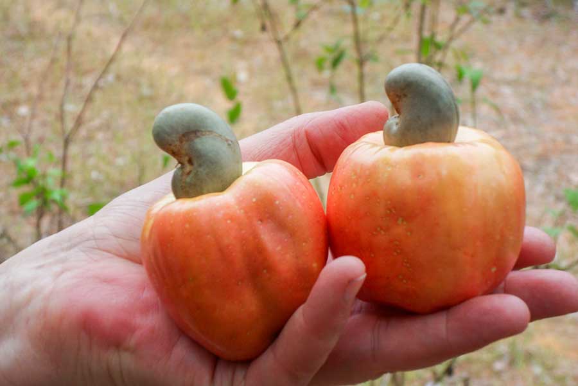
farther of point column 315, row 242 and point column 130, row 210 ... point column 130, row 210
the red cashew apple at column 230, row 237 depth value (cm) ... 33.2
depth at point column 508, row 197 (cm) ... 33.3
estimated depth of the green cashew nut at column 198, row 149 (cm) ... 34.5
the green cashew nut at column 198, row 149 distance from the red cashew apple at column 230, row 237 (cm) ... 3.6
